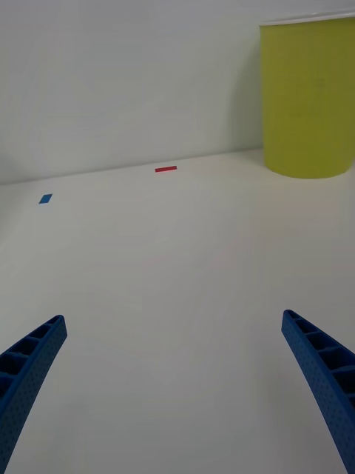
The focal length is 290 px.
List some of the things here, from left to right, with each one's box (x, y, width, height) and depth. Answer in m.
- blue tape piece: [38, 193, 15, 11], 0.592 m
- red tape strip: [155, 166, 22, 7], 0.625 m
- yellow-green plastic cup: [260, 11, 95, 167], 0.402 m

